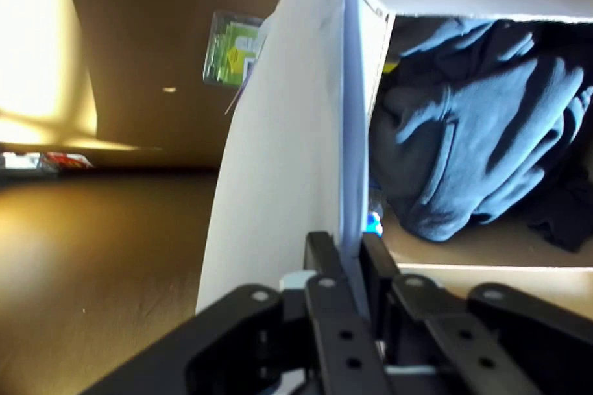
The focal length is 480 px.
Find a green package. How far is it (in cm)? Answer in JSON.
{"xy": [235, 52], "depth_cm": 65.4}
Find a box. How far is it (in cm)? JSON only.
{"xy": [525, 261], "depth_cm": 66.4}
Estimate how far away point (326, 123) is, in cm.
17.3
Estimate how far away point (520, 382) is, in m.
0.084
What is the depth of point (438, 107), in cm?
54.6
